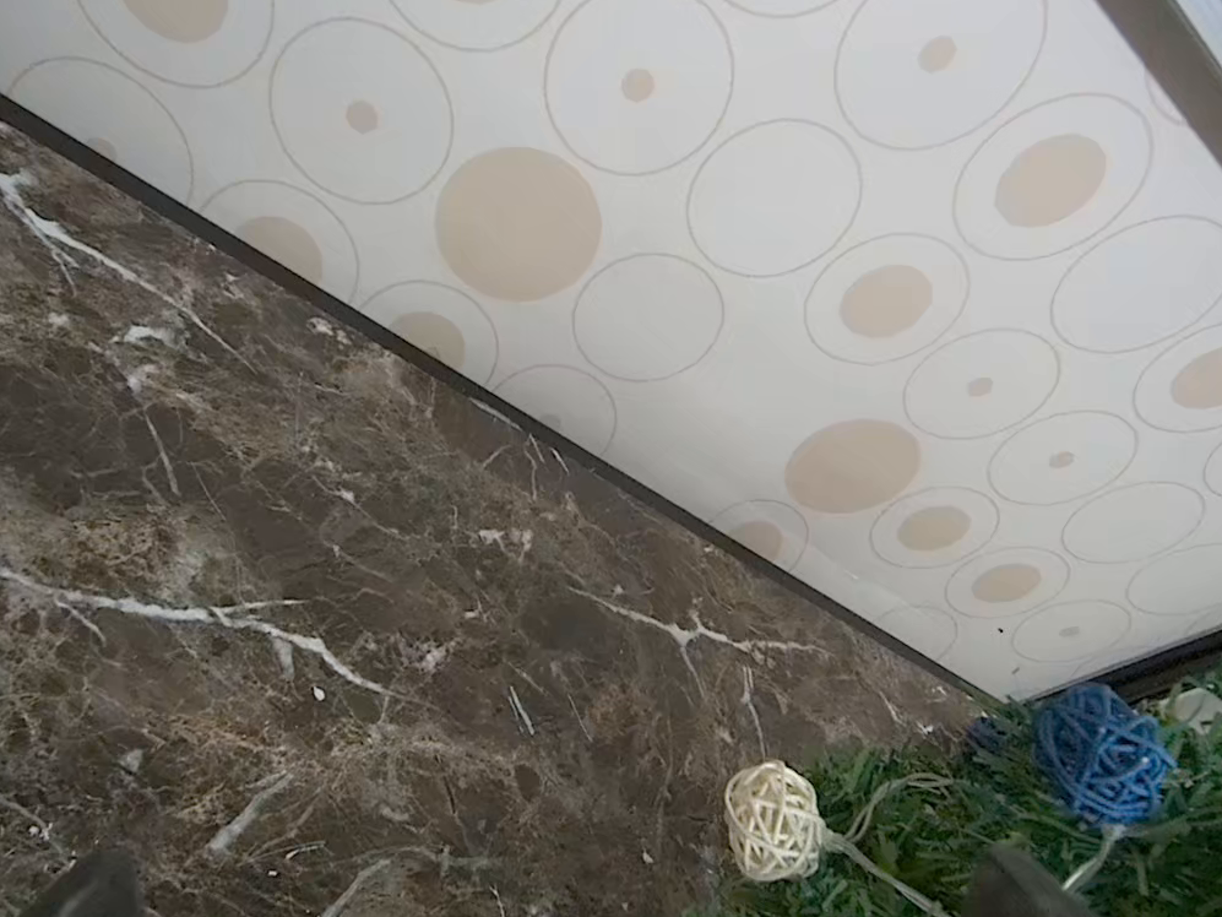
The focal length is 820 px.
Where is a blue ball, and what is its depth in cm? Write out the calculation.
Pixel: (1118, 755)
Opposite edges: (1066, 805), (1133, 711)
Apparent size = √((1133 - 1066)² + (805 - 711)²) = 115 px
Physical size ≈ 2.8 cm
Depth = focal length × physical size / apparent size = 820 × 2.8 / 115 = 20.0 cm
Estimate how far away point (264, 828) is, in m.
0.337
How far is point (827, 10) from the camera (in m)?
0.425
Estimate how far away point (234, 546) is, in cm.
39.3
